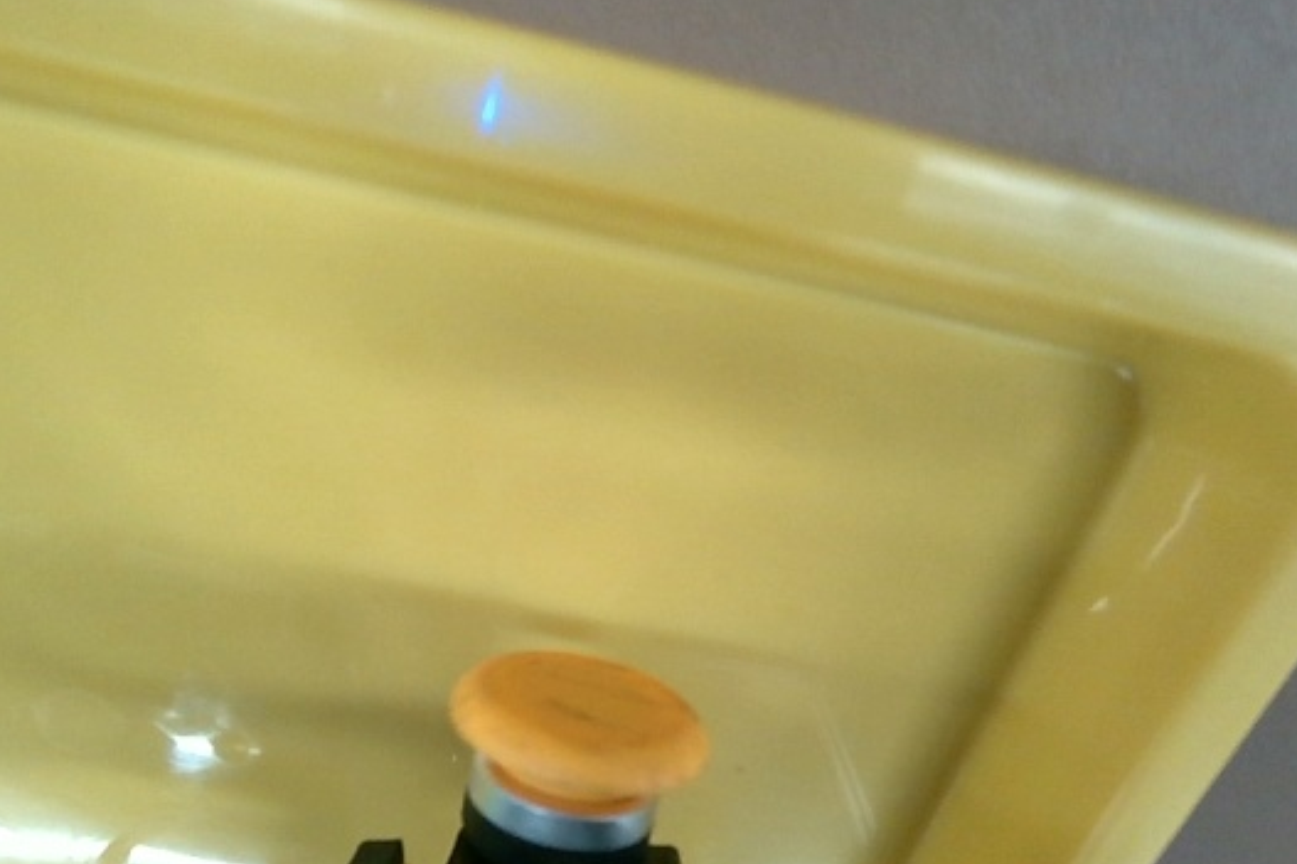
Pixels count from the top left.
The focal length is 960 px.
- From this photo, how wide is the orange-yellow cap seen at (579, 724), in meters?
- 0.040 m.
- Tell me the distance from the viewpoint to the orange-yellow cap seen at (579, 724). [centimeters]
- 14.4 cm.
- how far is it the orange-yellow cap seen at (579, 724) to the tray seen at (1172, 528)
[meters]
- 0.100 m.
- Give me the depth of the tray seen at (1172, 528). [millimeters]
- 152 mm.
